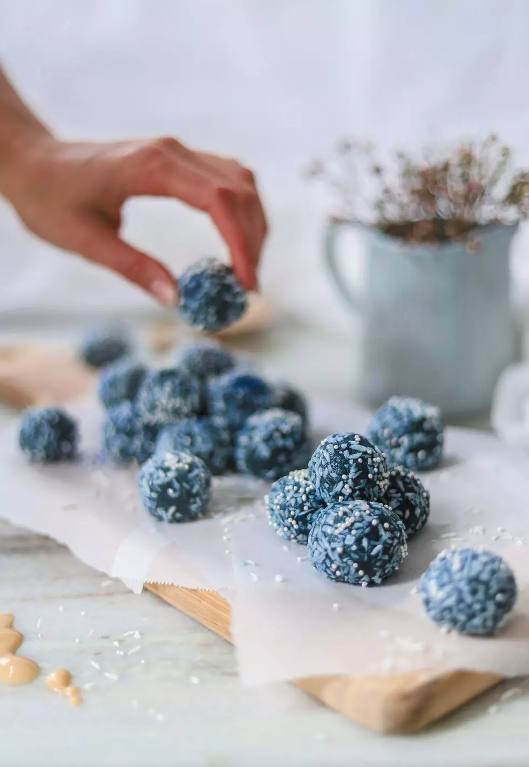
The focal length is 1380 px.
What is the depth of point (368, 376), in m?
0.68
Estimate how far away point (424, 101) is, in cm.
83.1
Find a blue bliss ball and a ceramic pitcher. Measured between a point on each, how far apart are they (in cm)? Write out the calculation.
Blue bliss ball: pixel (357, 542), depth ~ 48.0 cm
Ceramic pitcher: pixel (430, 318), depth ~ 65.3 cm
Offset across the image ~ 9.8 cm
Depth offset = 65.3 - 48.0 = 17.3 cm
Distance = sqrt(offset across the image**2 + depth offset**2) = sqrt(9.8**2 + 17.3**2) = 19.9 cm
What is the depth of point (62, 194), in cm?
62.4
